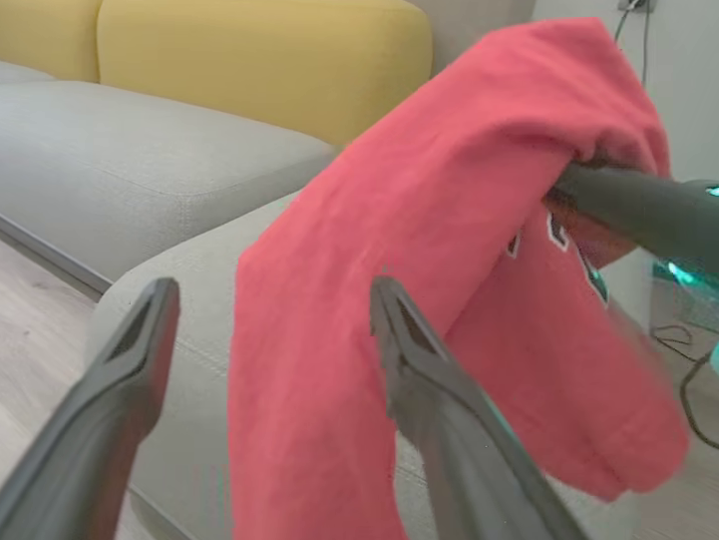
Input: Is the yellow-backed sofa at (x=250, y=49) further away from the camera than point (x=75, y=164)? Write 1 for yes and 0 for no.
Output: 1
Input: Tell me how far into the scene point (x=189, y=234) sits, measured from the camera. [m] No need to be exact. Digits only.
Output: 0.82
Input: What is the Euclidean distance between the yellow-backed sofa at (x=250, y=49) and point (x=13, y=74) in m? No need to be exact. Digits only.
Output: 0.93
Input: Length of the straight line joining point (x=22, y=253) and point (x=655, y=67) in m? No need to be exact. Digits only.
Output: 1.71
